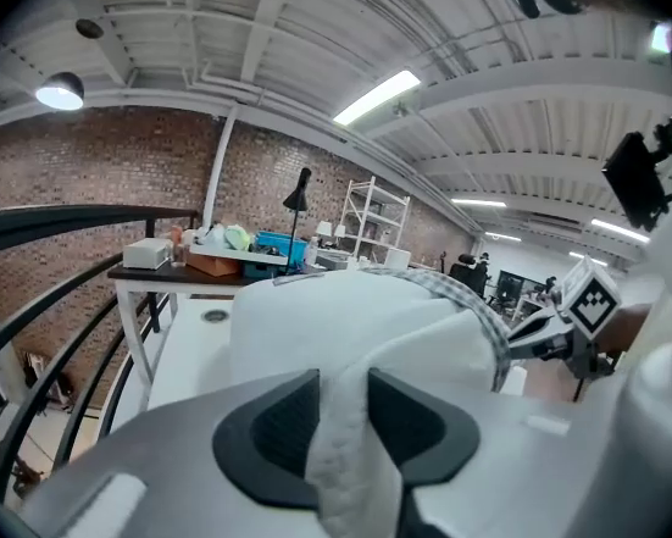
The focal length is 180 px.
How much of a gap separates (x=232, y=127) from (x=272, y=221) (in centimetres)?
149.9

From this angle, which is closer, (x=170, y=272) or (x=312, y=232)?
(x=170, y=272)

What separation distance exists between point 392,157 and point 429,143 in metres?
0.725

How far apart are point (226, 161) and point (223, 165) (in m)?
0.065

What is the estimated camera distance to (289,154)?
263.5 cm

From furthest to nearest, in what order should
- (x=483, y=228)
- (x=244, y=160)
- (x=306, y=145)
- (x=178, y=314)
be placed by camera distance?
(x=483, y=228) → (x=306, y=145) → (x=244, y=160) → (x=178, y=314)

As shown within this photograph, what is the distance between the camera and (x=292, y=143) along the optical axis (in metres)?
2.601

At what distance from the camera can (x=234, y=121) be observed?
210.6 cm

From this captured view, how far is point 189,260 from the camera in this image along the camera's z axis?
0.678m

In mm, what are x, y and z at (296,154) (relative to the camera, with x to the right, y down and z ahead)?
(-624, -1843, 2688)

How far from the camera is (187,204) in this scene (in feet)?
6.940

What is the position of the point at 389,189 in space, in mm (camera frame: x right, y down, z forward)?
(1142, -1713, 3733)

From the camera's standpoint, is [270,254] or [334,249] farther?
[334,249]

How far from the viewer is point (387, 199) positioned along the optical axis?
3257 millimetres

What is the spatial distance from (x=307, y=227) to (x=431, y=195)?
10.936ft

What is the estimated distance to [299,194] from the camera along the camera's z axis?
0.849 metres

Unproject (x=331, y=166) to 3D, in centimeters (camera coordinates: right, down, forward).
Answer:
(-8.8, -178.8, 300.7)

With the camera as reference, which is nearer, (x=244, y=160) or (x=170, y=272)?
(x=170, y=272)

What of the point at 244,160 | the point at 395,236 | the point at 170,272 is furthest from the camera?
the point at 395,236

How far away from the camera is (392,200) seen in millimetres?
3230

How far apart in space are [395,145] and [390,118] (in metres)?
1.168

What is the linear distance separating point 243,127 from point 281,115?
1.999 ft

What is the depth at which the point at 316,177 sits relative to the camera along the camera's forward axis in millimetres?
2941
